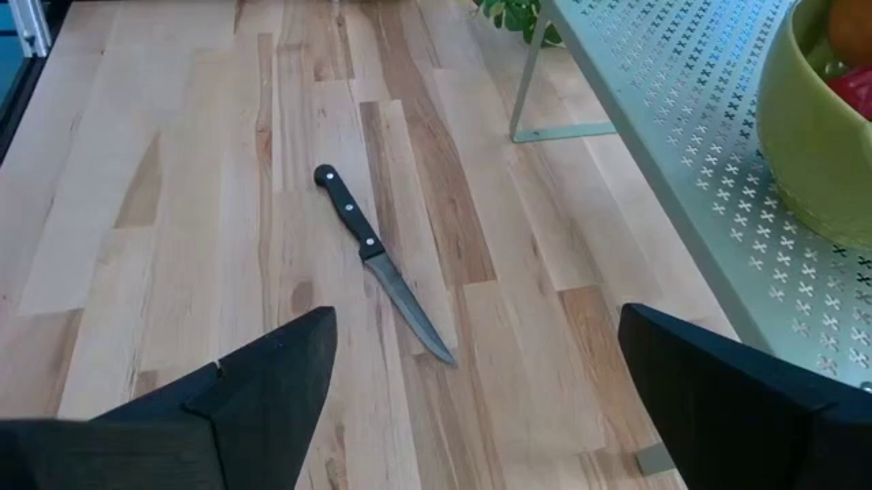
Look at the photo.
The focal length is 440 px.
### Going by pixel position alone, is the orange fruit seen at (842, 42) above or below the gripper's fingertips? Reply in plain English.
The orange fruit seen at (842, 42) appears above the gripper's fingertips in the image.

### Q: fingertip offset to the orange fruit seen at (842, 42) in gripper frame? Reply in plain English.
0.183 m to the right, 0.074 m up and 0.139 m forward, relative to the hand.

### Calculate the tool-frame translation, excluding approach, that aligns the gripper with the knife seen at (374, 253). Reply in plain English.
To center the knife seen at (374, 253) on the tool axis, the gripper moves 0.068 m to the left and 0.074 m down.

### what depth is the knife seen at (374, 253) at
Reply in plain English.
It's roughly 0.354 m from the lens.

